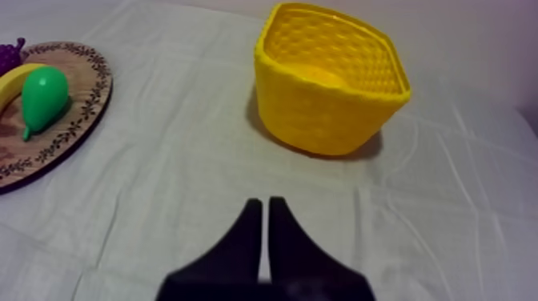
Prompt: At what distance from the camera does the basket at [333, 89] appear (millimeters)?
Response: 286 mm

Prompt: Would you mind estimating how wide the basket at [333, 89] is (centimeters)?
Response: 15.6 cm

